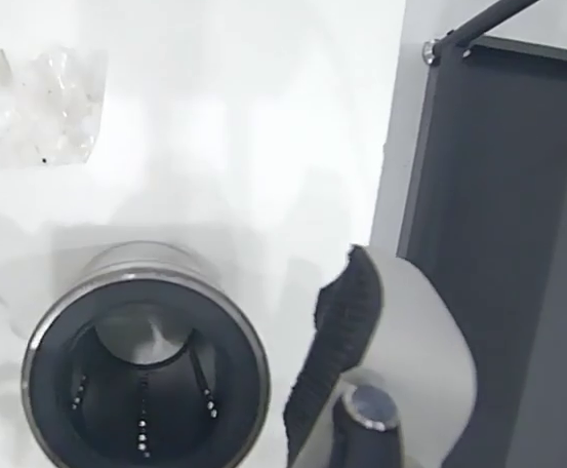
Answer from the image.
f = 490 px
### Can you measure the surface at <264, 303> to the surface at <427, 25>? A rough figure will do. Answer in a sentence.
Measured point to point, the surface at <264, 303> and the surface at <427, 25> are 75cm apart.

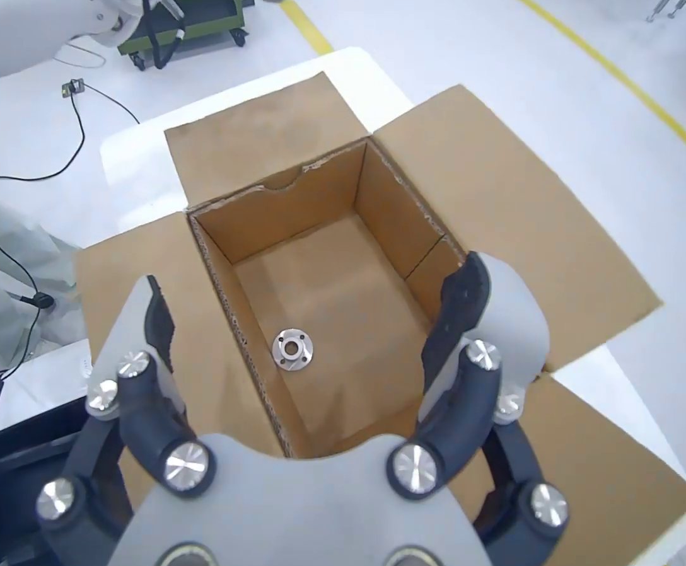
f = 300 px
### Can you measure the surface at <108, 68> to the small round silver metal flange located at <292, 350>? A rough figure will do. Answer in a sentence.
Measured point to point, the surface at <108, 68> and the small round silver metal flange located at <292, 350> are 195cm apart.

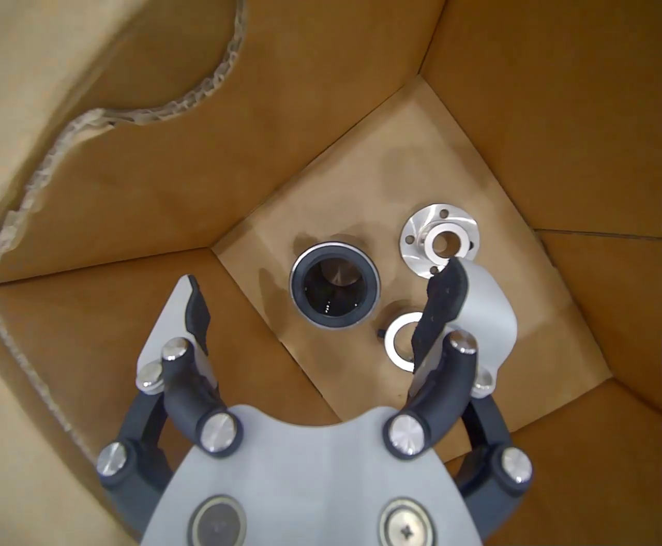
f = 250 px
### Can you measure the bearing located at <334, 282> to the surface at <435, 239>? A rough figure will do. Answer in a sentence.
Measured point to point, the bearing located at <334, 282> and the surface at <435, 239> are 9cm apart.

